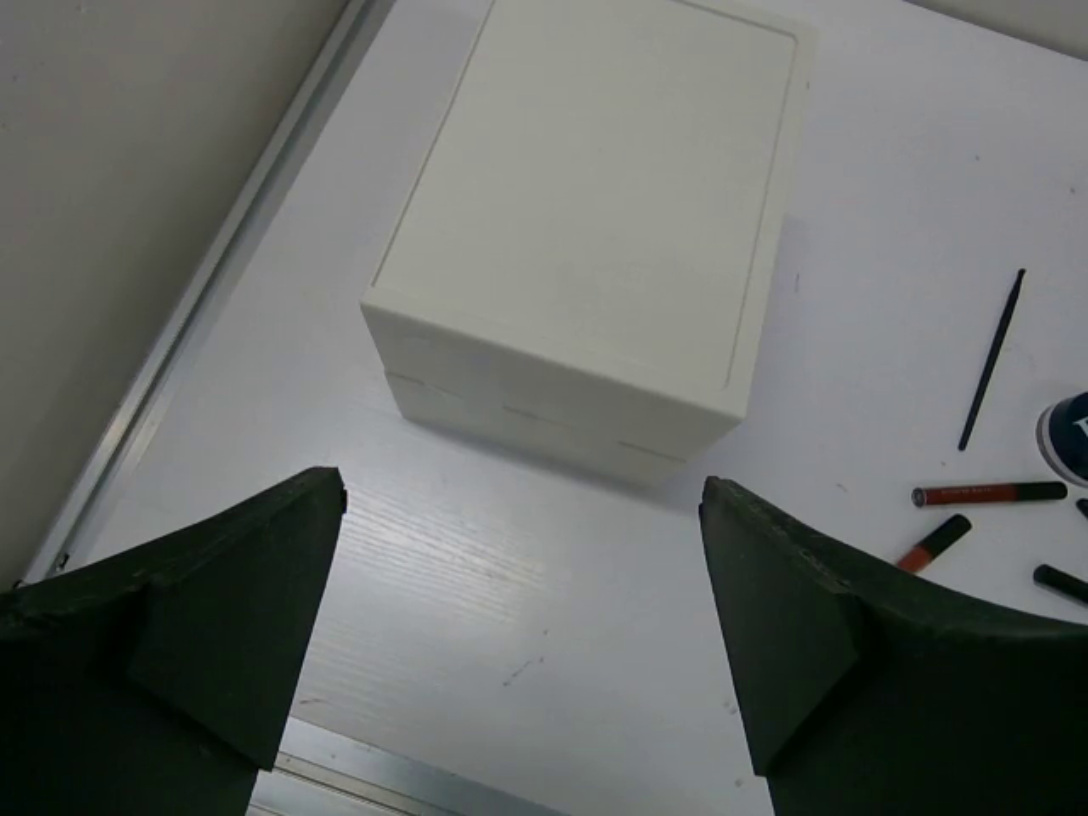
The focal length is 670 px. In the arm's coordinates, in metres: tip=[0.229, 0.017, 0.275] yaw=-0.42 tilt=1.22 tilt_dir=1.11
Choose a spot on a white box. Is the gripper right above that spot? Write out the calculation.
White box: pixel (565, 301)
Going straight down, the gripper lands at: (489, 588)
Error right in the image ≈ 0.025 m
Error up in the image ≈ 0.106 m
Image right, in the arm's axes = (cos(yaw), sin(yaw)) = (cos(-0.42), sin(-0.42)) = (0.913, -0.408)
Image up, in the arm's axes = (-sin(yaw), cos(yaw)) = (0.408, 0.913)
Move = error right × image right + error up × image up = 0.025 × (0.913, -0.408) + 0.106 × (0.408, 0.913) = (0.066, 0.087) m
Target = tip + move = (0.229, 0.017) + (0.066, 0.087) = (0.295, 0.104) m
Distance to move = √(0.066² + 0.087²) = 0.109 m
Lined up (within 0.02 m)? 0.109 ≥ 0.02, so no
